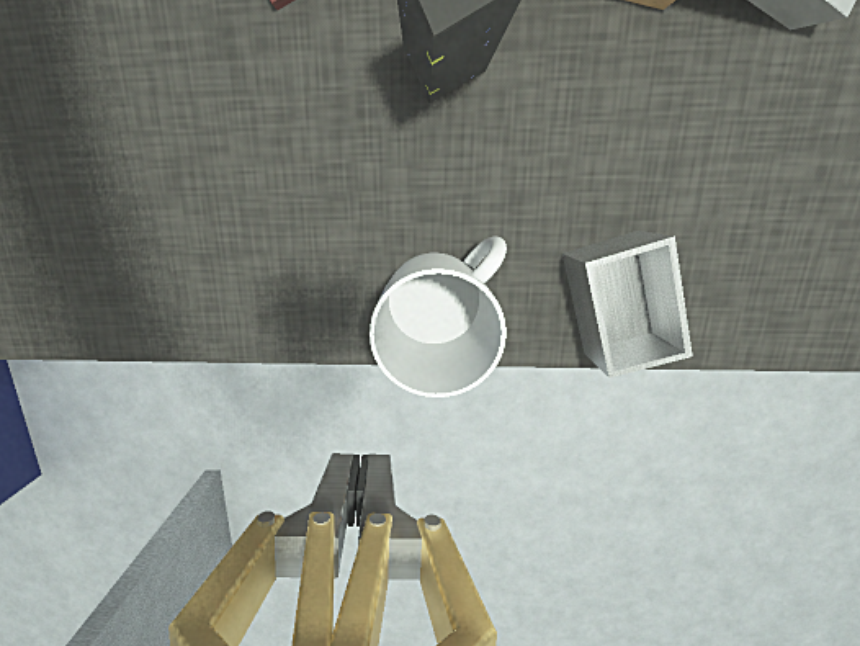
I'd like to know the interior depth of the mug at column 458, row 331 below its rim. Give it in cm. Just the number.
8.4
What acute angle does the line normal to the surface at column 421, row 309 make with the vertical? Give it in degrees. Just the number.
0
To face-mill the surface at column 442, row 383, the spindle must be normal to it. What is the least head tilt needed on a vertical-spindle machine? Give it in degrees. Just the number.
90
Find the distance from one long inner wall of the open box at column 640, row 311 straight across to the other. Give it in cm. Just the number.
4.8
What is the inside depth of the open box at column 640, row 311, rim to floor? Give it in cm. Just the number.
4.3
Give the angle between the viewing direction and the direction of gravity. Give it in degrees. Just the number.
17
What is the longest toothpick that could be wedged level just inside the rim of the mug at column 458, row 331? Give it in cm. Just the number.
7.6
